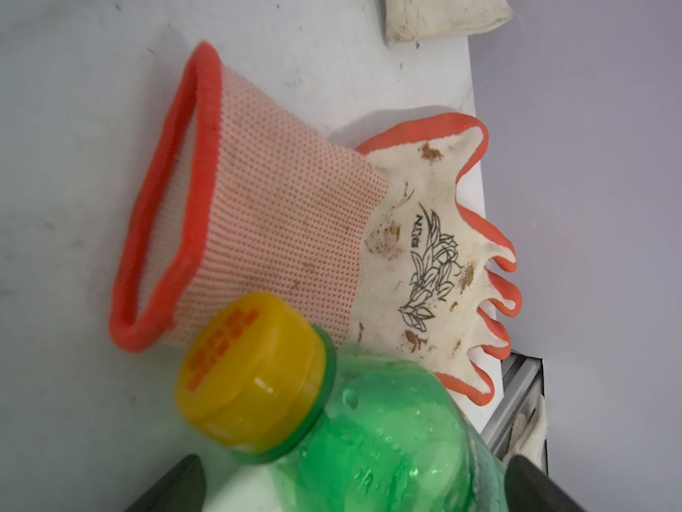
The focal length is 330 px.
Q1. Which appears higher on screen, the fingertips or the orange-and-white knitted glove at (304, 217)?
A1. The orange-and-white knitted glove at (304, 217) is higher in the camera image.

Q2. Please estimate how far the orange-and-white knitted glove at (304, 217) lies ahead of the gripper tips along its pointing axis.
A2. Along where the gripper points, the separation between its tips and the orange-and-white knitted glove at (304, 217) is 0.035 m.

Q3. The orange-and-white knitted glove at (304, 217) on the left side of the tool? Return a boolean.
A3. True

